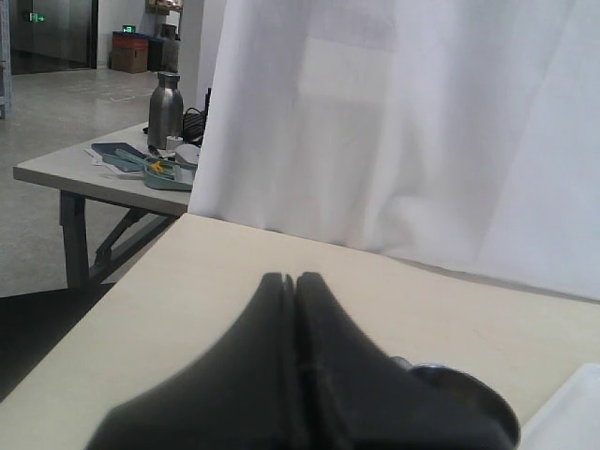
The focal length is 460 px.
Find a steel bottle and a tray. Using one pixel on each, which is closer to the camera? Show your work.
Steel bottle: pixel (164, 111), depth: about 114.9 cm
Tray: pixel (574, 412), depth: about 44.8 cm
Comparison: 44.8 < 114.9
Closer: tray
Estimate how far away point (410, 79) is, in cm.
64.6
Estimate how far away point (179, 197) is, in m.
0.888
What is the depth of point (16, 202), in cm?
223.2
